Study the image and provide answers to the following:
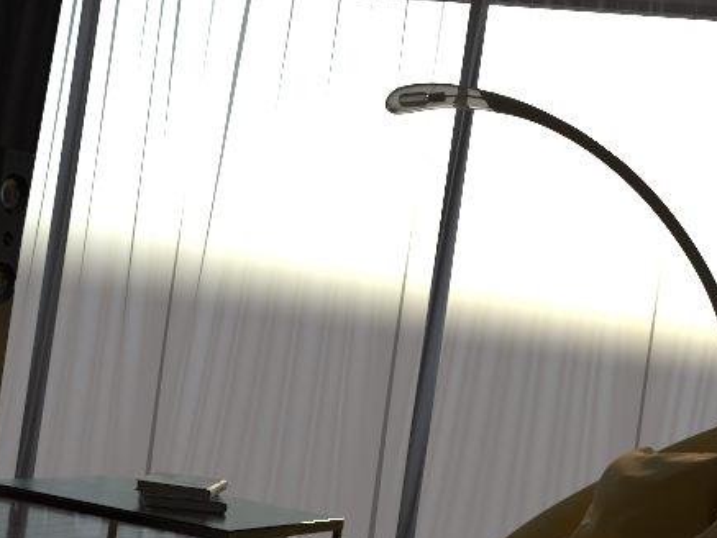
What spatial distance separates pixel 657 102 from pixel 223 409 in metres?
2.31

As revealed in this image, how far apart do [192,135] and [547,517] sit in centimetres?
300

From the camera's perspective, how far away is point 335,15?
648 cm

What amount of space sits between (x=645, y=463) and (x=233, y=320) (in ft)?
9.50

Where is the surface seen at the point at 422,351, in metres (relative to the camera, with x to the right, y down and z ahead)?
(0.27, 0.35, 6.09)

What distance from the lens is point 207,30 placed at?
6688 mm

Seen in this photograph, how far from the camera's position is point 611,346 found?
229 inches

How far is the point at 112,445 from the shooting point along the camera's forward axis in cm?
664

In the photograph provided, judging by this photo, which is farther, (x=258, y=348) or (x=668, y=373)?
(x=258, y=348)

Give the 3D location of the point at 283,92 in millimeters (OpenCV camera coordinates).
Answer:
(-319, -768, 6455)

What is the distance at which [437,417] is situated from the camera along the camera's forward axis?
239 inches

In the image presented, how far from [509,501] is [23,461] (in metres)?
2.30

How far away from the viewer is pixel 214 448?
650 cm

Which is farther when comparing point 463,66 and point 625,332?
point 463,66

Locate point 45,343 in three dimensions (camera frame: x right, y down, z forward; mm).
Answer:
(-1420, 348, 6833)

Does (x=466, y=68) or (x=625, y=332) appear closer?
(x=625, y=332)

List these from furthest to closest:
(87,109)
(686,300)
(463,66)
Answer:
(87,109) > (463,66) > (686,300)

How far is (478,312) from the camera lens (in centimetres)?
609

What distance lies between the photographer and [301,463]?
633 centimetres

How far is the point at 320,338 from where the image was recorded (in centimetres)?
636

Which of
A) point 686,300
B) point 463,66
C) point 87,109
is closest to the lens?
point 686,300

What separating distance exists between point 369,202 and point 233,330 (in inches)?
34.1

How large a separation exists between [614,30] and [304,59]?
4.62ft
